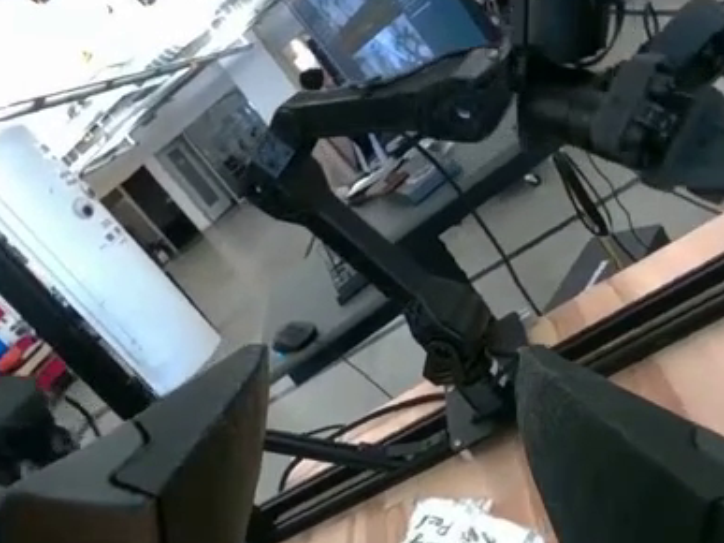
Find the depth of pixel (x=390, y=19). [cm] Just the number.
100.1
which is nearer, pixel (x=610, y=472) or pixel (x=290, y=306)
pixel (x=610, y=472)
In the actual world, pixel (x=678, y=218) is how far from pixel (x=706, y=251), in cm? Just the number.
180.6
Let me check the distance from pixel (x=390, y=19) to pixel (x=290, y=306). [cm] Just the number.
62.9
